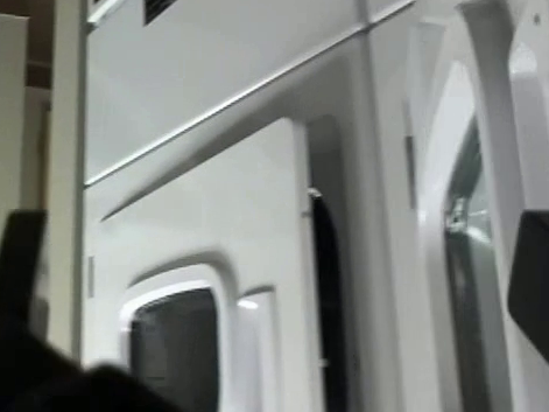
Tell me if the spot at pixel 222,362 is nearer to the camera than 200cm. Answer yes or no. yes
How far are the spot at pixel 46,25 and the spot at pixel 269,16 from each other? 300.0cm
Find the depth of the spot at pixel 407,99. 79.4cm
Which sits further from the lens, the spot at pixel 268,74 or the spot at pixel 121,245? the spot at pixel 121,245
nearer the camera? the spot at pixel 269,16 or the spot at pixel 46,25 the spot at pixel 269,16
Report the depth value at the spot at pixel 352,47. 86.3cm
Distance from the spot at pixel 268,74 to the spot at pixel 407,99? 23.0cm
